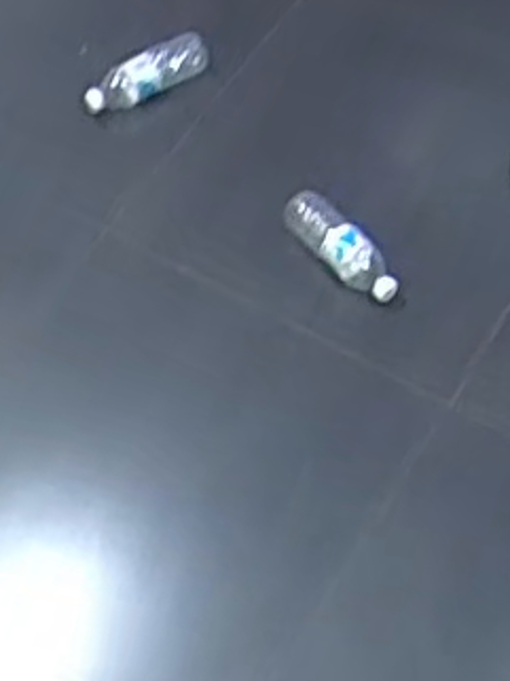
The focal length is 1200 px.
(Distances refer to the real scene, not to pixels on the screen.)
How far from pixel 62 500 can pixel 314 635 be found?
374mm

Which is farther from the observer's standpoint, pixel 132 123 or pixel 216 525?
pixel 132 123

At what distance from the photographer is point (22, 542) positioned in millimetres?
1533

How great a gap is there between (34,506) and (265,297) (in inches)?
16.72

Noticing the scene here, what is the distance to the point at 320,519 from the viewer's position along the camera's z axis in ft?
5.206

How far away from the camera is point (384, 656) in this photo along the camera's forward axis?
5.144 ft

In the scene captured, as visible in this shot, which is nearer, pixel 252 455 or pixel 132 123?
pixel 252 455

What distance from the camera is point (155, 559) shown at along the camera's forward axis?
155.1 cm

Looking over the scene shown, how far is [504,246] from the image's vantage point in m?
1.698

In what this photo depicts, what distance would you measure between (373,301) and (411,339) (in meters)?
0.074

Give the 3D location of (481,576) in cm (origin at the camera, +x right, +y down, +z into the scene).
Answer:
(30.3, 31.6, 160.4)

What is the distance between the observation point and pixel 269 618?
1.555m

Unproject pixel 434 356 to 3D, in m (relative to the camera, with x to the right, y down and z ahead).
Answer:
(0.244, 0.022, 1.640)

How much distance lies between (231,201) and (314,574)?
61.6cm

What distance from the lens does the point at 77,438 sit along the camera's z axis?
5.174 ft

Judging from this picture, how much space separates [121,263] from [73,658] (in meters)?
0.547

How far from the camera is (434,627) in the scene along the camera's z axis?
1582mm

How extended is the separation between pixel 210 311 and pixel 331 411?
0.215 metres

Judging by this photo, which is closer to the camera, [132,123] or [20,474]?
[20,474]

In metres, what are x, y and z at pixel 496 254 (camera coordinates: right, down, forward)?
(0.336, -0.119, 1.694)

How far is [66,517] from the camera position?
154.8cm
